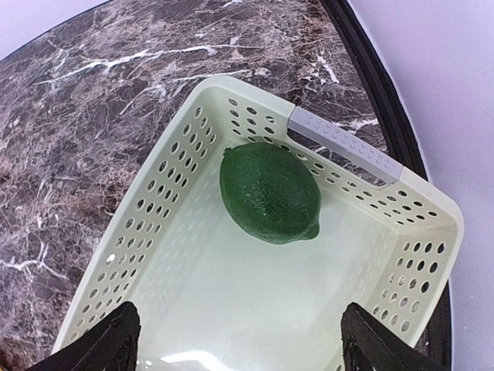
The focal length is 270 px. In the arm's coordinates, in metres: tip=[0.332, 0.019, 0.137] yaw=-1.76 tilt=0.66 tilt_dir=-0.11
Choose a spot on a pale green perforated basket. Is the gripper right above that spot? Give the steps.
Pale green perforated basket: at (227, 301)
Going straight down, the gripper lands at: (250, 278)
Error right in the picture ≈ -0.020 m
Error up in the picture ≈ -0.021 m
Picture right, in the arm's axes = (cos(yaw), sin(yaw)) = (cos(-1.76), sin(-1.76)) = (-0.188, -0.982)
Picture up, in the arm's axes = (-sin(yaw), cos(yaw)) = (0.982, -0.188)
Move = error right × picture right + error up × picture up = -0.020 × (-0.188, -0.982) + (-0.021) × (0.982, -0.188) = (-0.017, 0.024) m
Target = tip + move = (0.332, 0.019) + (-0.017, 0.024) = (0.315, 0.043) m
Distance to move = √((-0.017)² + 0.024²) = 0.029 m
Lined up (within 0.02 m)? 0.029 ≥ 0.02, so no
